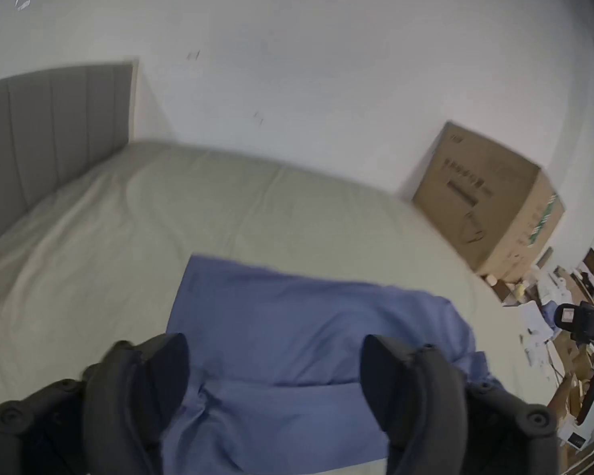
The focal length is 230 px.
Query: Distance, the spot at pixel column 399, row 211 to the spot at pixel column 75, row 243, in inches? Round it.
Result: 44 inches
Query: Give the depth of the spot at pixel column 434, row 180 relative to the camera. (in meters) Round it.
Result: 1.06 meters
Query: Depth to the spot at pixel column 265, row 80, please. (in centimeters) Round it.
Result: 80 centimeters
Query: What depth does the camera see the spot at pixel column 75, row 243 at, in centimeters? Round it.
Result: 30 centimeters
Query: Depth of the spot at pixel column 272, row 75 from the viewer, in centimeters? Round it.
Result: 78 centimeters
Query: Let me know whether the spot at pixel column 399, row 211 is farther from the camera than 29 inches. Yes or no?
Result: yes
